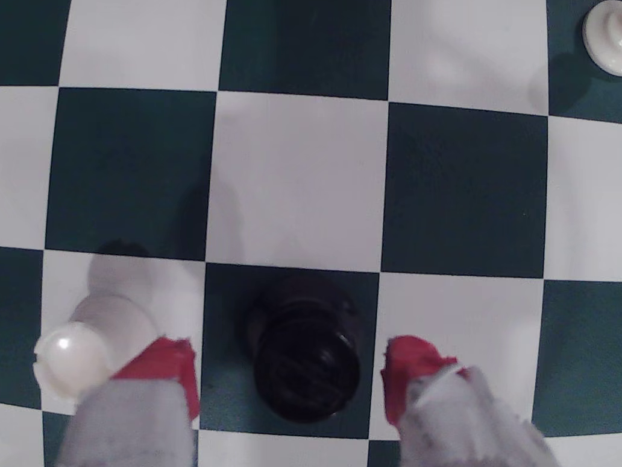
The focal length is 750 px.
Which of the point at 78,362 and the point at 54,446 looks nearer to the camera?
the point at 78,362

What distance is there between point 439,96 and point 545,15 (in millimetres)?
34

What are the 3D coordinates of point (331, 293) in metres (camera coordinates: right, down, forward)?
(0.004, 0.013, 0.157)

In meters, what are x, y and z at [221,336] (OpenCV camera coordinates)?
(-0.019, 0.022, 0.156)

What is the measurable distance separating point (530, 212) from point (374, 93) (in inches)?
1.70

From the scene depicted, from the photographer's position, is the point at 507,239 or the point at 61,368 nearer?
the point at 61,368

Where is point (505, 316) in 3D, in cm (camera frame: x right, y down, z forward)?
(4.2, 1.8, 15.8)

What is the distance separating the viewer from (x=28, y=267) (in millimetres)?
156

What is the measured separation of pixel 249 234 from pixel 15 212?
5.4cm

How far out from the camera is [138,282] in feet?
0.513

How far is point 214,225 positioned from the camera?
6.18 inches

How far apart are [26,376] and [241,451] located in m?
0.052

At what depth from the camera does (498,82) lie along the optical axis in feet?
0.522

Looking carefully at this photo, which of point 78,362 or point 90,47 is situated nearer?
point 78,362

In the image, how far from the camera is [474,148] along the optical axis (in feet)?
0.520

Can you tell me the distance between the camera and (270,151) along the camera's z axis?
0.517 feet

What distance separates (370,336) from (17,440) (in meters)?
0.085

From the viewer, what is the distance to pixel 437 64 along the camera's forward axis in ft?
0.521

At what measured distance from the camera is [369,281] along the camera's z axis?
0.516 feet

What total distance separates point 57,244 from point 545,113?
113 mm

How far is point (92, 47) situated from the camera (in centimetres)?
15.7
